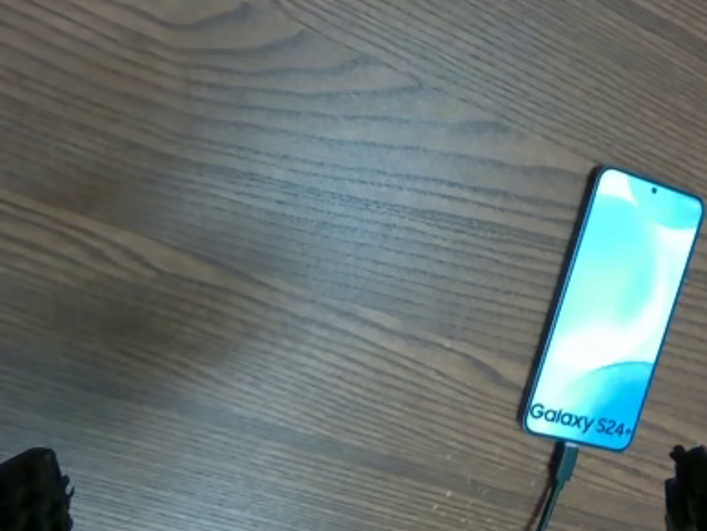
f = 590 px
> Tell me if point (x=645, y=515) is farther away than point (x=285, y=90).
yes
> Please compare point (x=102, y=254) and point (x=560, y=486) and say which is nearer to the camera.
Point (x=102, y=254), it seems.
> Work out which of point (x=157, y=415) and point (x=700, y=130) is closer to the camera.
Point (x=157, y=415), I think.
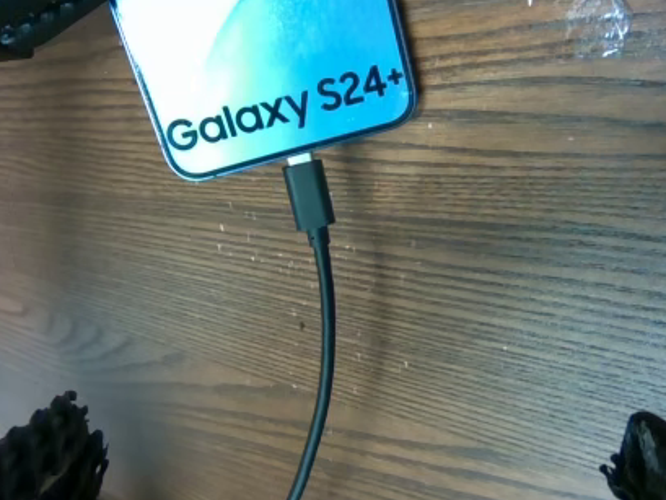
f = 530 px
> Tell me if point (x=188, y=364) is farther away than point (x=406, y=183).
yes
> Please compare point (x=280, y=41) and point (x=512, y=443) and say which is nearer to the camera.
Point (x=280, y=41), it seems.
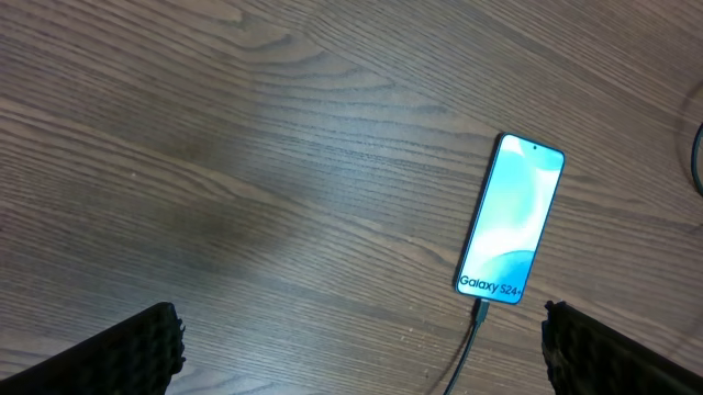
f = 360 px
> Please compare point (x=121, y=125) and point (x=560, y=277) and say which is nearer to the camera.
Point (x=121, y=125), it seems.
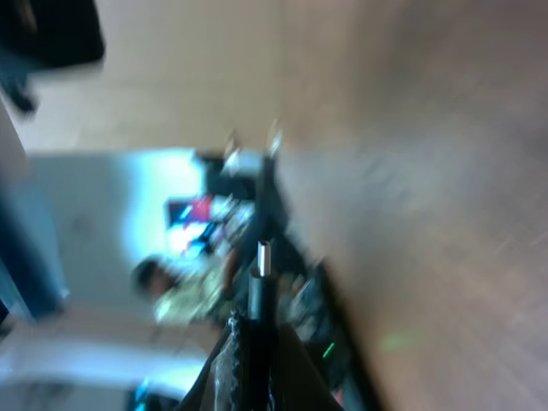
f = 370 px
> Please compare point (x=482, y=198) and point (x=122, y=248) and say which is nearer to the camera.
Point (x=482, y=198), it seems.
